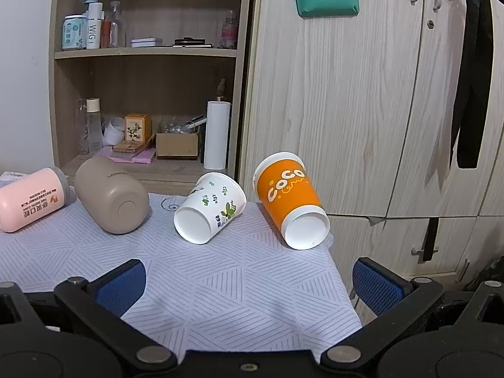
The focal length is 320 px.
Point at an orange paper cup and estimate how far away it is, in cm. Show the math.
Position in the image: (291, 201)
Edges: (267, 212), (315, 191)
Apparent size = √((315 − 267)² + (212 − 191)²) = 52 px
True size ≈ 6.8 cm
Distance from the camera = focal length × true size ÷ apparent size = 320 × 6.8 ÷ 52 = 41.8 cm
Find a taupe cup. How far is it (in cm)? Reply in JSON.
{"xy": [112, 196], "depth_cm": 34.6}
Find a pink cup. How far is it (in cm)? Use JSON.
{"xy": [30, 205], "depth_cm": 34.4}
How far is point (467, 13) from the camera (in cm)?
50.6
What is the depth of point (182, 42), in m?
0.792
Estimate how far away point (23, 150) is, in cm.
106.8
